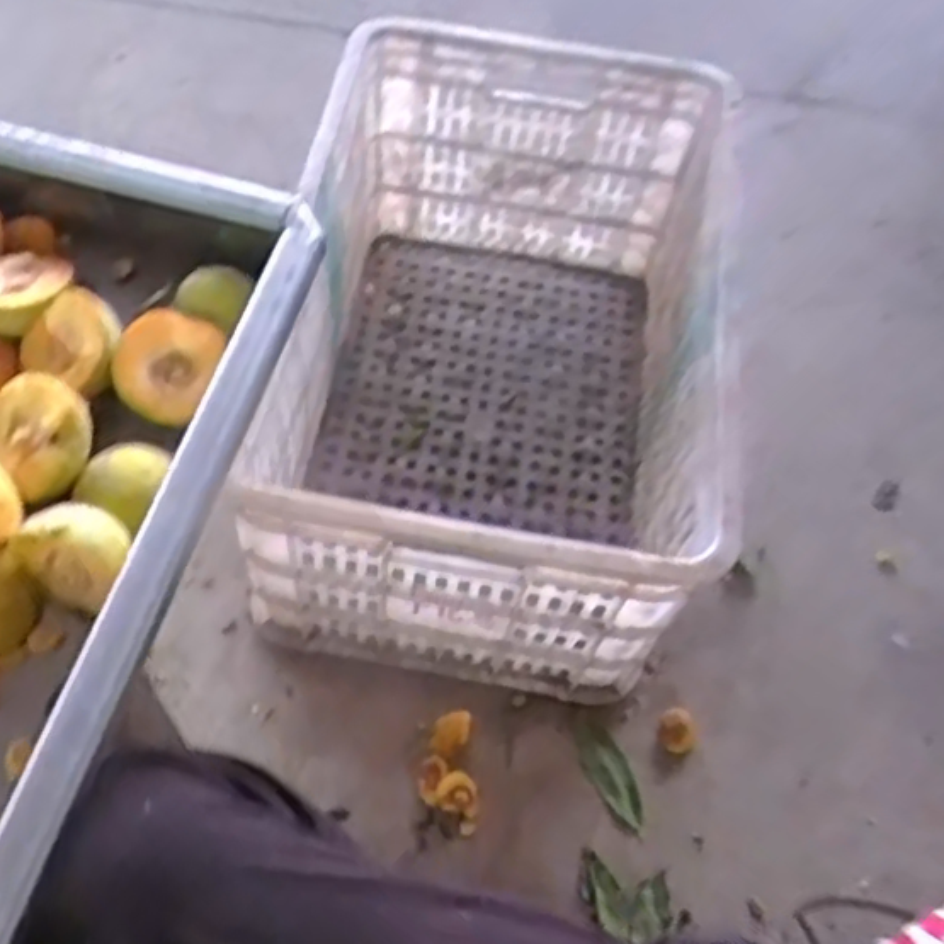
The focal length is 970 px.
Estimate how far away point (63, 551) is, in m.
0.413
